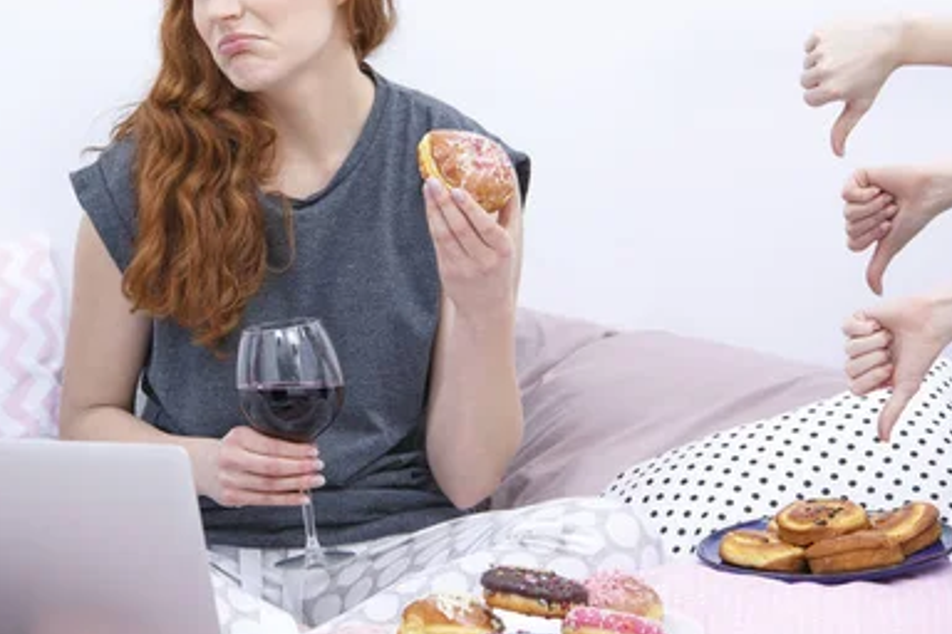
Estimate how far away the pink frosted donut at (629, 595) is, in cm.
193.0
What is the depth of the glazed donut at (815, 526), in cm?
225.6
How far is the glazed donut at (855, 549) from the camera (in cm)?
223.0
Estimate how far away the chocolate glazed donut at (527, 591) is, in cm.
196.5
